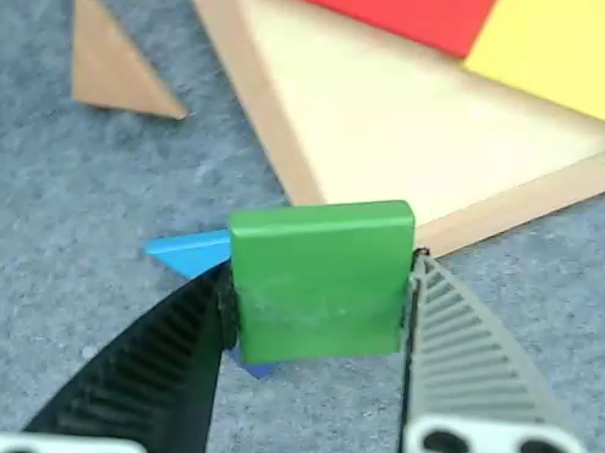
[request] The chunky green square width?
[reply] ~1.5 in.
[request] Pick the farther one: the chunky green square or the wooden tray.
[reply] The wooden tray.
